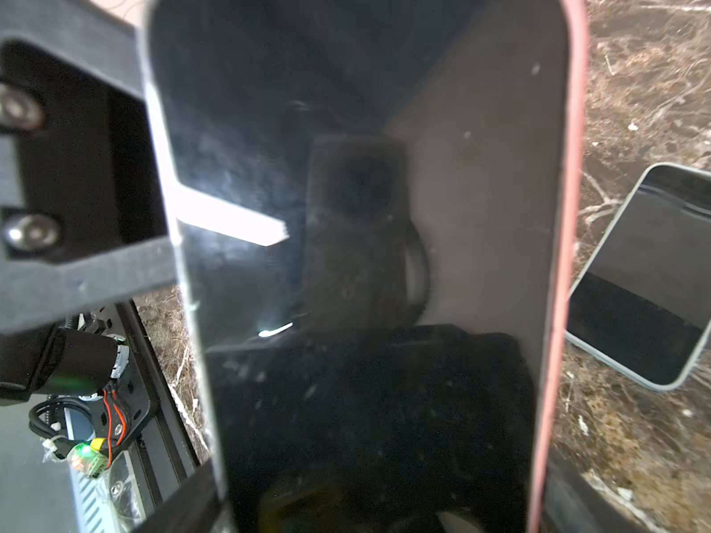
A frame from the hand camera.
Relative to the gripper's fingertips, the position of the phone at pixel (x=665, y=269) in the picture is higher.
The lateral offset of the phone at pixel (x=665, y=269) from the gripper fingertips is 0.189 m right.
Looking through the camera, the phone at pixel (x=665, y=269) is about 0.201 m away.
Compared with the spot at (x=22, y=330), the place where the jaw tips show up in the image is lower.
